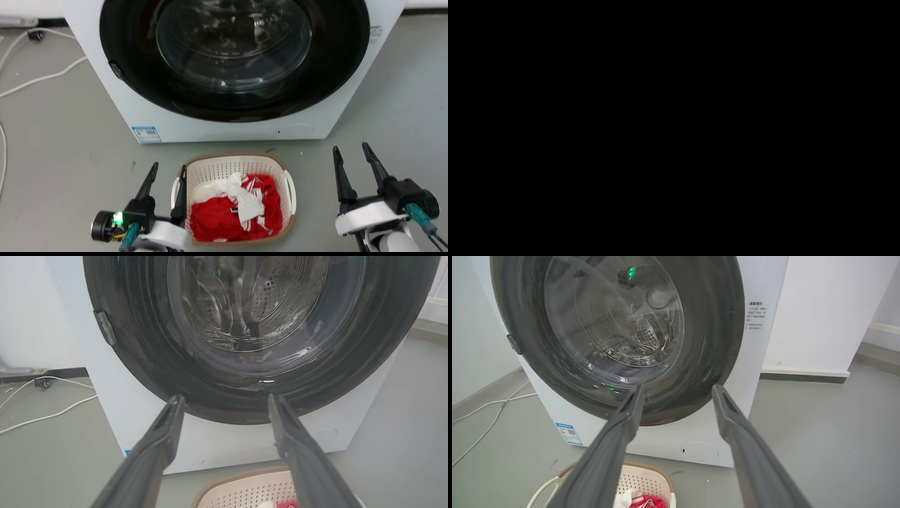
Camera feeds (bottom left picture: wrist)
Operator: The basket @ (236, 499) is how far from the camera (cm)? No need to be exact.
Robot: Approximately 46cm.
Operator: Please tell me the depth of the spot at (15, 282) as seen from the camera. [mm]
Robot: The spot at (15, 282) sits about 793mm away.
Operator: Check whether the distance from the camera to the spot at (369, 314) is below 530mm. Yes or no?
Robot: yes
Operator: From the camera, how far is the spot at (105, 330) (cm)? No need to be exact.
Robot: Depth: 31cm.
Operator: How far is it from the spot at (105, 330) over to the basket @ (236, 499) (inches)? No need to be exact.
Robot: About 16in, straight-line.
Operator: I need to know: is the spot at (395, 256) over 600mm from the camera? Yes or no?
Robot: no
